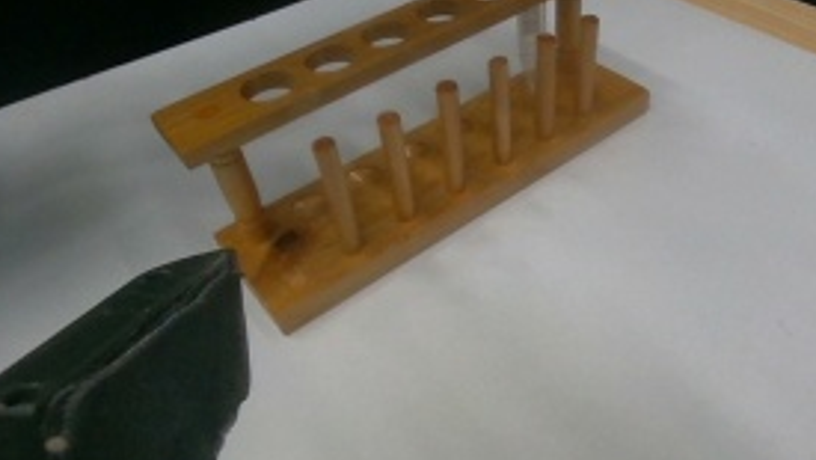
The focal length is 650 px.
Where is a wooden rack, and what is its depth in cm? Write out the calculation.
Pixel: (318, 241)
Opposite edges: (235, 215), (596, 20)
Size in the image = √((596 − 235)² + (215 − 20)²) = 410 px
Real size ≈ 19.5 cm
Distance = focal length × real size / size in the image = 650 × 19.5 / 410 = 30.9 cm
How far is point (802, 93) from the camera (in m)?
0.386
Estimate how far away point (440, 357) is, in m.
0.270
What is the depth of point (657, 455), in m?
0.234
